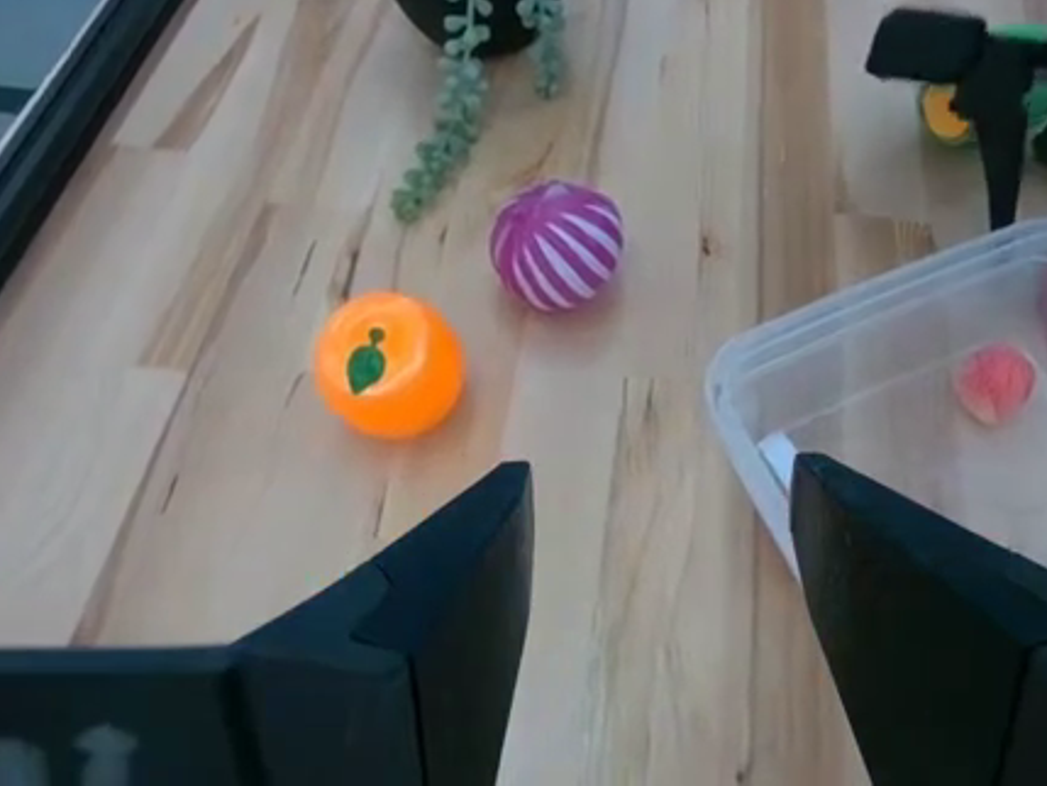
(1) Which way, left or right in the image, would the small pink-red bumpy toy fruit located at (994, 382) be shoved if the striped ball located at (560, 220) were pushed straight into it?
Solution: right
(2) Pushing the toy orange located at (386, 345) over toward the small pink-red bumpy toy fruit located at (994, 382): right or left, camera view?
Solution: right
(3) Would moving the gripper leftward in the image take it from the striped ball located at (560, 220) toward the toy orange located at (386, 345)?
Solution: yes
(4) Cropping in from just one edge, from which edge, bottom or top, would the striped ball located at (560, 220) survive longer than the small pink-red bumpy toy fruit located at (994, 382)?
Solution: bottom
(5) When handing tools across in bottom-to-top image order, which of the toy orange located at (386, 345) or the striped ball located at (560, 220) passes over first?
Solution: the toy orange
